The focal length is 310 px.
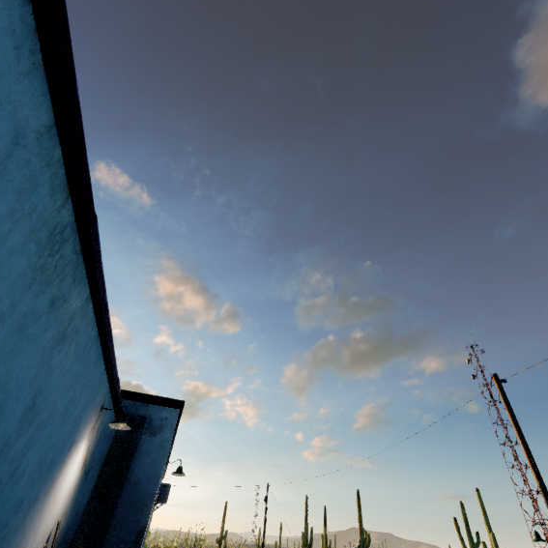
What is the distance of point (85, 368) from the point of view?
17.2 ft

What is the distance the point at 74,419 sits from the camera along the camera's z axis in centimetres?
543

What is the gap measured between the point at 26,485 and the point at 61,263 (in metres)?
3.16

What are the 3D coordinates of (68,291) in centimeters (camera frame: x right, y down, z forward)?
(-249, 20, 385)

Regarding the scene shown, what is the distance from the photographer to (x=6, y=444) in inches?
136

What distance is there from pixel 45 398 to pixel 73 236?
2.18 m

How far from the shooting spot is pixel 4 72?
2.07 metres

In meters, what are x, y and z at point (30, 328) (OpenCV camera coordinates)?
(-2.49, 0.55, 3.27)

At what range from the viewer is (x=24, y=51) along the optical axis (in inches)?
86.0

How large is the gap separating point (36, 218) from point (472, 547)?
45.4 metres

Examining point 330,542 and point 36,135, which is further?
point 330,542

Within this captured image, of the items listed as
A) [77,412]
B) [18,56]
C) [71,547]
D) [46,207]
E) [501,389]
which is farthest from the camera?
[501,389]

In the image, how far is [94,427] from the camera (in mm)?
6808

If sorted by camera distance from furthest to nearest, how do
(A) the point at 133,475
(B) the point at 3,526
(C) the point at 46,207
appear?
(A) the point at 133,475, (B) the point at 3,526, (C) the point at 46,207

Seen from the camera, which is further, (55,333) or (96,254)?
(96,254)

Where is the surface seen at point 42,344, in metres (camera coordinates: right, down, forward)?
(-2.61, 0.79, 3.60)

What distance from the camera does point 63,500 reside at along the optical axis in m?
6.08

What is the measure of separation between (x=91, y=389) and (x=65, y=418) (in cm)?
89

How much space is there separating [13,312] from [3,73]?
6.42 ft

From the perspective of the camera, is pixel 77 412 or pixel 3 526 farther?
pixel 77 412

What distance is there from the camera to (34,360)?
3531mm

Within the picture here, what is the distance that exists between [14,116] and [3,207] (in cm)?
67

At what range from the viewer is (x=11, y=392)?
326 cm
